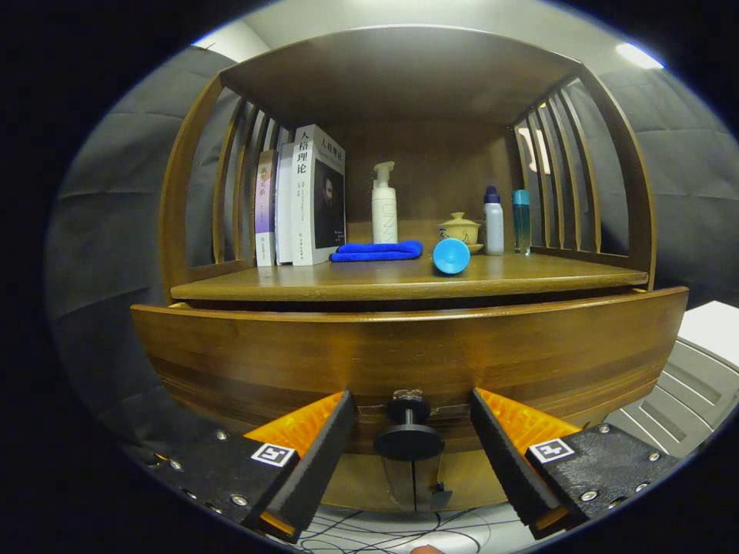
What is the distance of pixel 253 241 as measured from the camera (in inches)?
16.51

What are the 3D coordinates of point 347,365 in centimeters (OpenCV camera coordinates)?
(-1.4, 5.8, 13.7)

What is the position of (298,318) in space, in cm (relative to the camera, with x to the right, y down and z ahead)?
(-4.1, 2.7, 13.8)

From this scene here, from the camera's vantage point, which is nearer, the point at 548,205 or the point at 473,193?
the point at 548,205

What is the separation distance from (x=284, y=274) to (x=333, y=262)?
0.114 metres

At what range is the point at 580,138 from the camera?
217mm

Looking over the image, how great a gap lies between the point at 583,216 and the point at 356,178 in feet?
1.524

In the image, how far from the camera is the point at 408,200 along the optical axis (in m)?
0.527

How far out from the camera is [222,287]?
234 millimetres

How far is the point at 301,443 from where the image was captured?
8.5 centimetres

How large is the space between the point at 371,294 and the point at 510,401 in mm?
132

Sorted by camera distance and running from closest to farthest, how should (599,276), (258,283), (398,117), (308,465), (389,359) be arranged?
(308,465), (389,359), (599,276), (258,283), (398,117)

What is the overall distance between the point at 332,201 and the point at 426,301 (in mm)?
346

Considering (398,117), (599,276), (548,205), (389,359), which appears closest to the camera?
(389,359)

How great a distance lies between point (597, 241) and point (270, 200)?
1.723 feet

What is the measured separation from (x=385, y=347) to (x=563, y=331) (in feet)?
0.356

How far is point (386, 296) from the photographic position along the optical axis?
19.4cm

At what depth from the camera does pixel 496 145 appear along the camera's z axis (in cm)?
46.8

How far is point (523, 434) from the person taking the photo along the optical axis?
7.2 cm

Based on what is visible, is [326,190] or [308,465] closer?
[308,465]

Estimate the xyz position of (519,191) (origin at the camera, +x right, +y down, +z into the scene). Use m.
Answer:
(0.285, -0.199, 0.405)

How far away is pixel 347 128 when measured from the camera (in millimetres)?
512

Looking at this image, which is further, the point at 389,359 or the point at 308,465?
the point at 389,359
